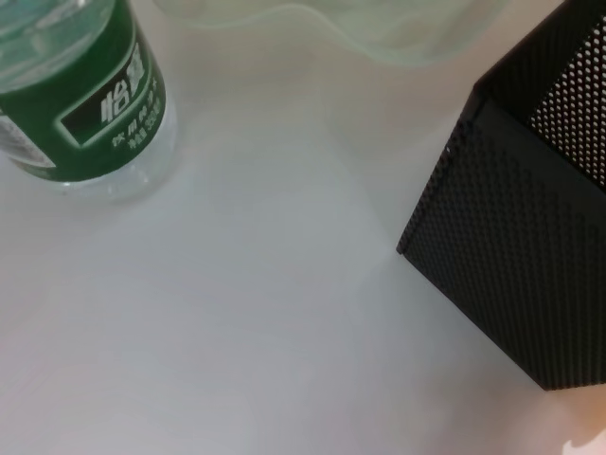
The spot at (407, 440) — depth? about 190 millimetres
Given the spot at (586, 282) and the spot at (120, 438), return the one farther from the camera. the spot at (120, 438)
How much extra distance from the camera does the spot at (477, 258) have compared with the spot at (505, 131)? about 50 millimetres
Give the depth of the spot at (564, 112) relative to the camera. about 198 millimetres
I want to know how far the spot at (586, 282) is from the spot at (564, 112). about 92 millimetres
